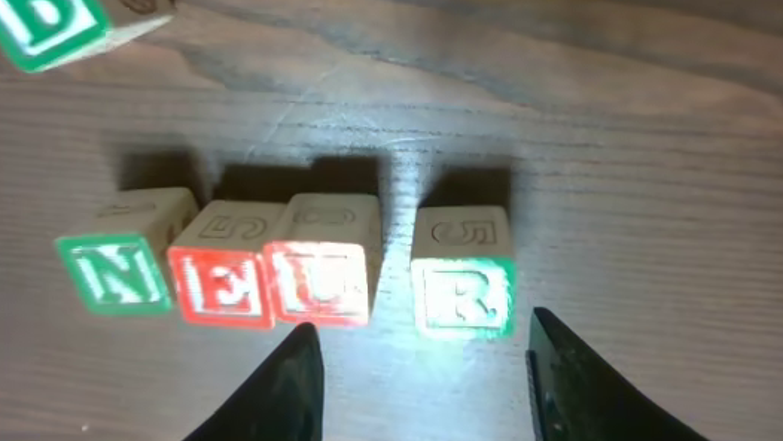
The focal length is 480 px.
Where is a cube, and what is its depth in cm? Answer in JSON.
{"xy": [112, 248], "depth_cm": 14.4}
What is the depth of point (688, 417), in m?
0.198
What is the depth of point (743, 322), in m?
0.175
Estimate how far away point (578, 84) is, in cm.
14.2
